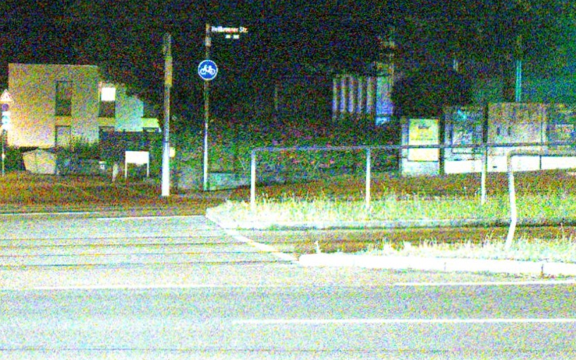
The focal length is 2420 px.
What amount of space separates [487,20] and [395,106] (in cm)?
1222

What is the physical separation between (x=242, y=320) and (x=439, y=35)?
105ft

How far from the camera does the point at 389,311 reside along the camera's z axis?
17991 mm

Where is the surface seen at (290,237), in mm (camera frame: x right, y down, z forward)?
(21, 667, 28141)

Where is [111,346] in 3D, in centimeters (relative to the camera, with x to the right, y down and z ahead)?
(-115, 108, 1577)

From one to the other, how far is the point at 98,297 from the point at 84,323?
2041 millimetres

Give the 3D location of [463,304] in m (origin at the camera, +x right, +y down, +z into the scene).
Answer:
(1.34, 0.95, 18.64)

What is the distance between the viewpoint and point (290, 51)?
185 ft

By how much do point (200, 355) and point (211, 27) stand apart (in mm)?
40795

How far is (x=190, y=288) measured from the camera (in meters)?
20.1

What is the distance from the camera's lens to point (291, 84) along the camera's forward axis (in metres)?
57.2

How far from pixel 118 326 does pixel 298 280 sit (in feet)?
13.6

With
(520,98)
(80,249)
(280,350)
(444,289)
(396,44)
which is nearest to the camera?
(280,350)

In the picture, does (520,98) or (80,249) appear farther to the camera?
(520,98)

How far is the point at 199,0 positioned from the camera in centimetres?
5579

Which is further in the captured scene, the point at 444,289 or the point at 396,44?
the point at 396,44

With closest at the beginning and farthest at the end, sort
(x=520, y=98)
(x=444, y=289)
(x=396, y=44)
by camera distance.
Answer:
1. (x=444, y=289)
2. (x=396, y=44)
3. (x=520, y=98)

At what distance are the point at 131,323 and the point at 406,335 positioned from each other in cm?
215

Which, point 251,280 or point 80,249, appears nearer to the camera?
point 251,280

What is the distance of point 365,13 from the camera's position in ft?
181

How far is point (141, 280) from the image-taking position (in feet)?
69.4

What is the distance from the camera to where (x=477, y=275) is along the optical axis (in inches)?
850

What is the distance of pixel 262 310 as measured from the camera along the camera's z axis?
60.0ft
